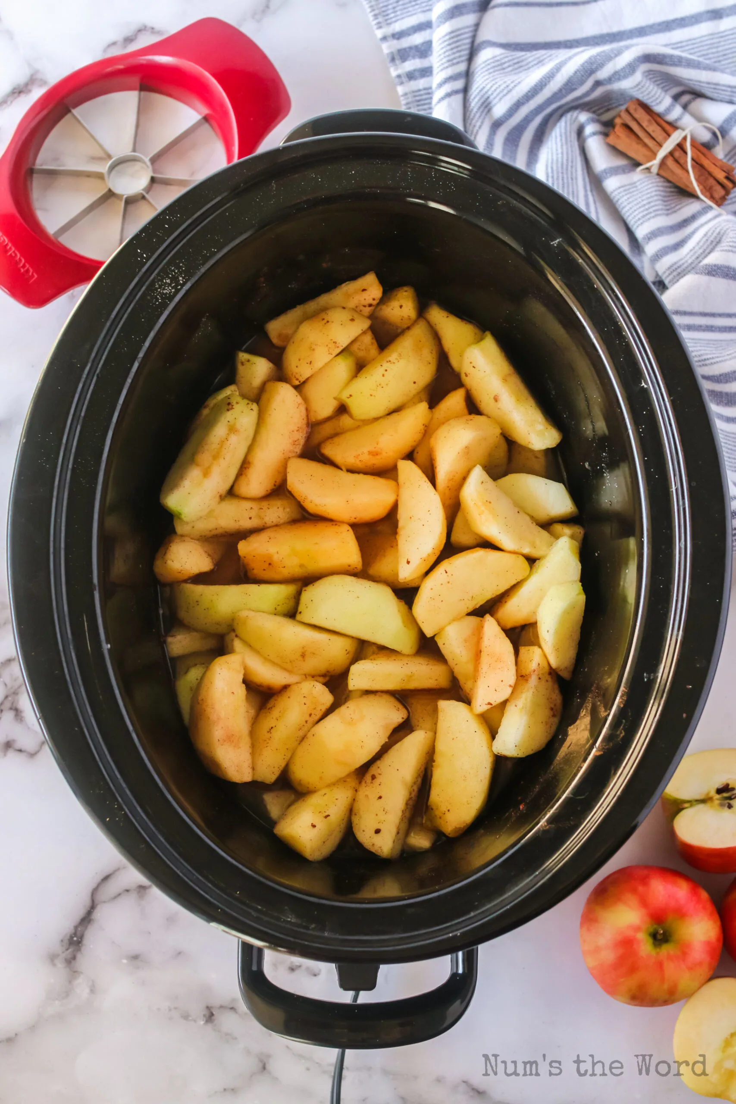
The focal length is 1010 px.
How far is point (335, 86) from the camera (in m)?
0.587
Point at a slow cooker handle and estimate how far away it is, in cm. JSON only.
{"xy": [356, 1016], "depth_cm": 47.6}
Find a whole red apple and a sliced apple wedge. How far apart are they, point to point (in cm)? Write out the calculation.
Whole red apple: at (650, 935), depth ≈ 52.4 cm
Sliced apple wedge: at (222, 720), depth ≈ 48.6 cm
Offset across the image ≈ 24.6 cm
Depth offset = 52.4 - 48.6 = 3.8 cm
Distance = sqrt(offset across the image^2 + depth offset^2) = sqrt(24.6^2 + 3.8^2) = 24.9 cm
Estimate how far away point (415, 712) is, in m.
0.512
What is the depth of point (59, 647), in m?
0.443
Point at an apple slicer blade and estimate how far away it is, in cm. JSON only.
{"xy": [118, 166], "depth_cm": 58.9}
